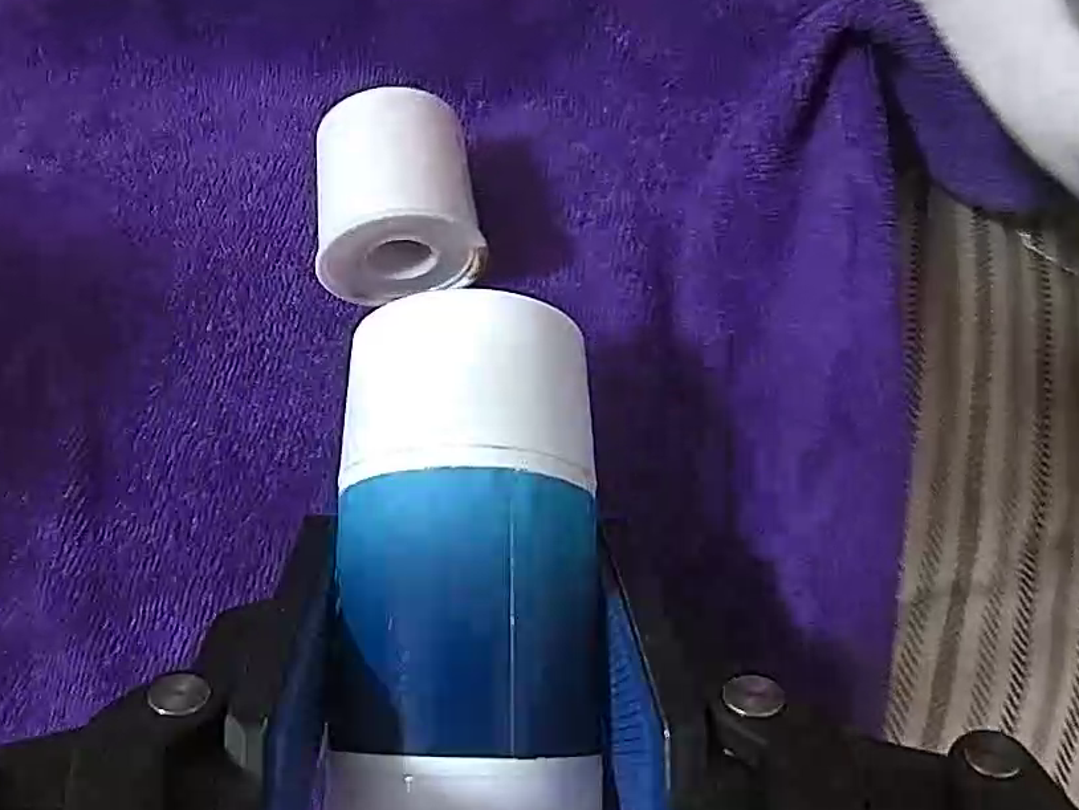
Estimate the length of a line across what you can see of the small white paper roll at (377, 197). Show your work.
Actual span: about 2.7 cm
Edge pixels: (315, 210), (471, 179)
Span in pixels = sqrt((471 - 315)^2 + (210 - 179)^2) = 159 px
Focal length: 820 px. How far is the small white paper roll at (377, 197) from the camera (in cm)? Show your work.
Distance = focal length * actual span / span in pixels = 820 * 2.7 / 159 = 13.9 cm
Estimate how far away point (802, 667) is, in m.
0.10
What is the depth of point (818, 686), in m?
0.09
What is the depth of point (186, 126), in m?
0.18
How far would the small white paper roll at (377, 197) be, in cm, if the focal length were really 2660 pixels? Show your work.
Distance = focal length * actual span / span in pixels = 2660 * 2.7 / 159 = 45.2 cm
